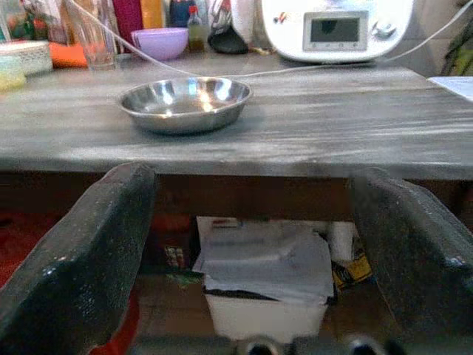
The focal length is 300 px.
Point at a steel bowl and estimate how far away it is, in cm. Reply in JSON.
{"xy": [185, 103], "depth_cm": 38.6}
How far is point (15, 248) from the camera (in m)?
0.561
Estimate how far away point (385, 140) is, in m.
0.287
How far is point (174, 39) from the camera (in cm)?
70.3
